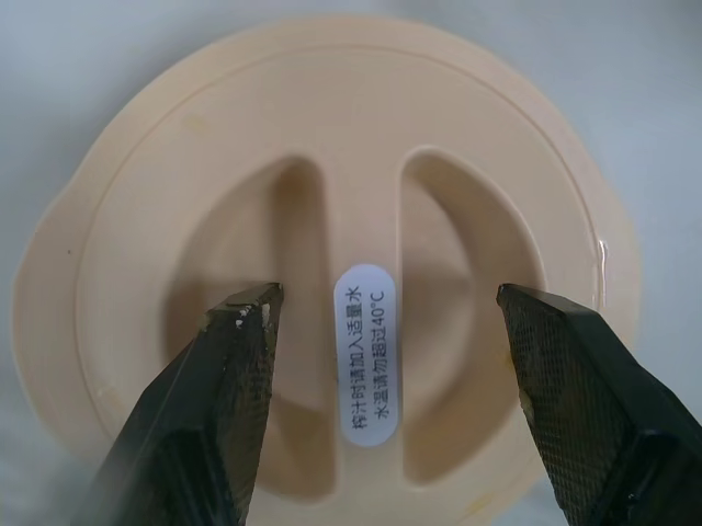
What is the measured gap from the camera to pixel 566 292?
103 mm

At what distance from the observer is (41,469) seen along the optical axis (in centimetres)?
11.1

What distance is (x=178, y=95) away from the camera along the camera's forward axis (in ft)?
0.29

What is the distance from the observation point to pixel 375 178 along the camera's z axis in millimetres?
89

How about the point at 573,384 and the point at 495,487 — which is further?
the point at 495,487

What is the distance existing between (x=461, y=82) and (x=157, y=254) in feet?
0.25

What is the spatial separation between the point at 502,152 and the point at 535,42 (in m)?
0.04

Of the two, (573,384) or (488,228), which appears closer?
(573,384)

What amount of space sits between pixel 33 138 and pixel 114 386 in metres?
0.06

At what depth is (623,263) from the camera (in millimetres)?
107

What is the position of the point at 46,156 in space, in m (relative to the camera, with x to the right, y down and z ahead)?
(-0.069, -0.025, 0.098)

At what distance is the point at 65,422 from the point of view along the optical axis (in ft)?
0.29

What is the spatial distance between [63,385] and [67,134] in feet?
0.18

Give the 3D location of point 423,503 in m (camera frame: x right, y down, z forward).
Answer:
(0.018, 0.056, 0.101)

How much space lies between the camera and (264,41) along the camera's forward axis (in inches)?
3.56

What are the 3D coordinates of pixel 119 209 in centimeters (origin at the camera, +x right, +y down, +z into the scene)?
(-4.6, -1.1, 8.7)

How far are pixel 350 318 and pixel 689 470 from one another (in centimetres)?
5.8

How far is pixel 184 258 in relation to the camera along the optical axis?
0.09 metres

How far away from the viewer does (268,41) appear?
0.297 feet

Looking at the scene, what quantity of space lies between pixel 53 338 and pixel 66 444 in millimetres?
23

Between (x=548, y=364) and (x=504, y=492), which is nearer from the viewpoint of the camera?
(x=548, y=364)
